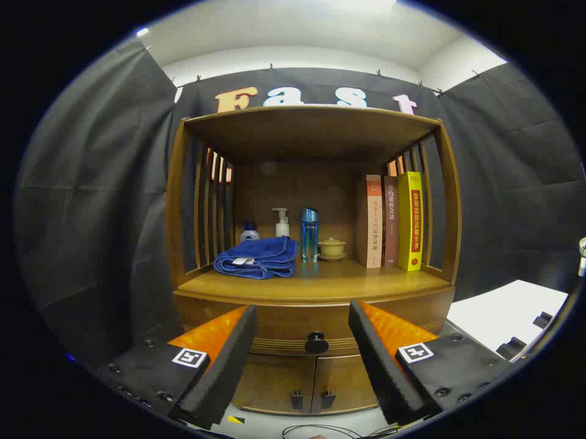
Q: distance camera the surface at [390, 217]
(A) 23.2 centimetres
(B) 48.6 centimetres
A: (B)
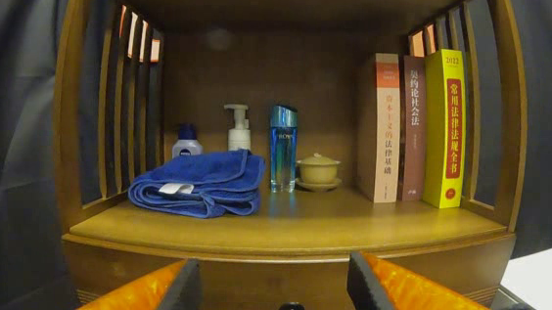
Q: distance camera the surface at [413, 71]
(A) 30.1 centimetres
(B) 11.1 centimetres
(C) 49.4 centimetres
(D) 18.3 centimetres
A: (C)
